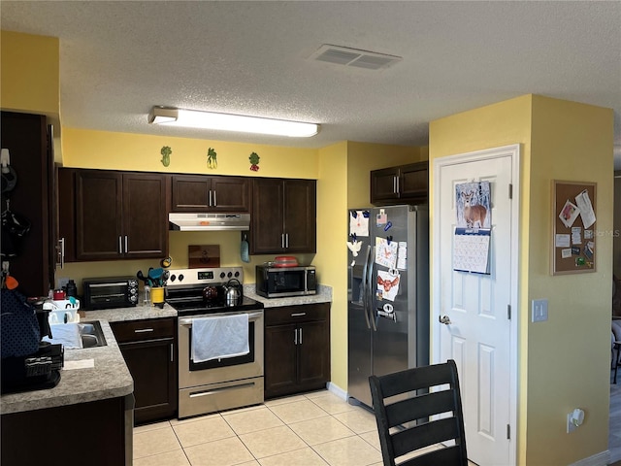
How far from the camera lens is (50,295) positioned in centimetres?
347

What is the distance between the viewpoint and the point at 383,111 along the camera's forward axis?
326 centimetres

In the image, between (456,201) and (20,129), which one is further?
(456,201)

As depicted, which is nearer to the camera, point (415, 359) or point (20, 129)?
point (20, 129)

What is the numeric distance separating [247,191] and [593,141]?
282 cm

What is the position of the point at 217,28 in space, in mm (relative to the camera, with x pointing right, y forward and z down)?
(-365, 1901, -804)

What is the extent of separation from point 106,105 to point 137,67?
33.7 inches

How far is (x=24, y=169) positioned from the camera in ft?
6.58

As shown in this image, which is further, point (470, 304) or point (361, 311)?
point (361, 311)

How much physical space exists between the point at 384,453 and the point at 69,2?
1926 mm

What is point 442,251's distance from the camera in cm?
347

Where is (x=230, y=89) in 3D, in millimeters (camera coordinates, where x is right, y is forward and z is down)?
(-457, 2760, -818)

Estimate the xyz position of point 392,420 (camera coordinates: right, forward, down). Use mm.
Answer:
(297, 1751, 681)

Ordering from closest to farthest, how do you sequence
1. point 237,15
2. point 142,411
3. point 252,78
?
point 237,15, point 252,78, point 142,411

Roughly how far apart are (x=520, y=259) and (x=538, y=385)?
0.78 metres

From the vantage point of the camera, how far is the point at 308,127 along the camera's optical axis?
12.1 ft

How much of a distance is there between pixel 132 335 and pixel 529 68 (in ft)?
10.7

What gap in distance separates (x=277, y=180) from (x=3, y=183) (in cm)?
293

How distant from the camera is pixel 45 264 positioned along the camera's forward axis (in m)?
2.05

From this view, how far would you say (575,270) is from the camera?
10.0 ft

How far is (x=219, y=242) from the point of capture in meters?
4.75

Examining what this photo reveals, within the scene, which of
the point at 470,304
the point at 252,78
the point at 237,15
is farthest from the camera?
the point at 470,304

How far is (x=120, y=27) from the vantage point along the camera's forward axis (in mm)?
1890
